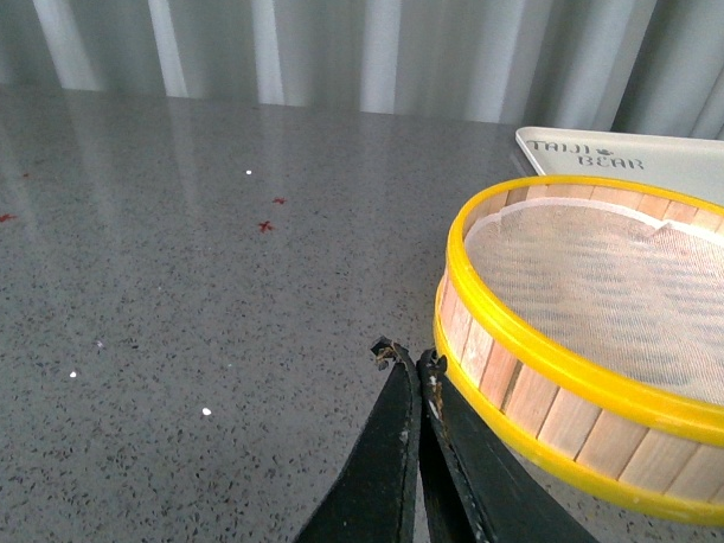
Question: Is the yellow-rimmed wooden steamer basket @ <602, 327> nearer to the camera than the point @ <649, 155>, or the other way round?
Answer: Pretty sure it's the yellow-rimmed wooden steamer basket.

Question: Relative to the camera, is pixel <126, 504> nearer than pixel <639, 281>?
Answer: Yep.

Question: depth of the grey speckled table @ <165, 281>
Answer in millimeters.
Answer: About 330 mm.

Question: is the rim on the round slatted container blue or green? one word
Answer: Yellow

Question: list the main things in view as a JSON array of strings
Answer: ["grey speckled table", "round wooden container with yellow rim", "pale board or tray with lettering", "black gripper fingers", "grey ribbed backdrop"]

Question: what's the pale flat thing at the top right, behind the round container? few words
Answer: pale board or tray with lettering

